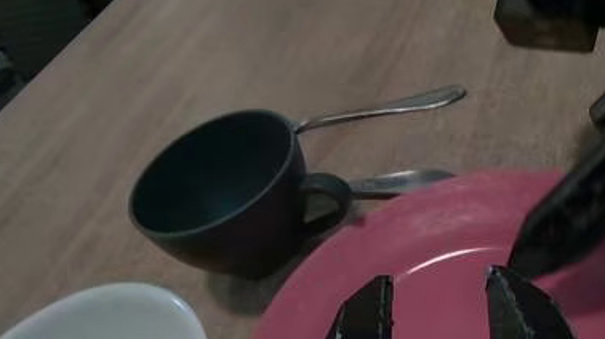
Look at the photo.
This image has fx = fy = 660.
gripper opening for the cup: 0.09 m
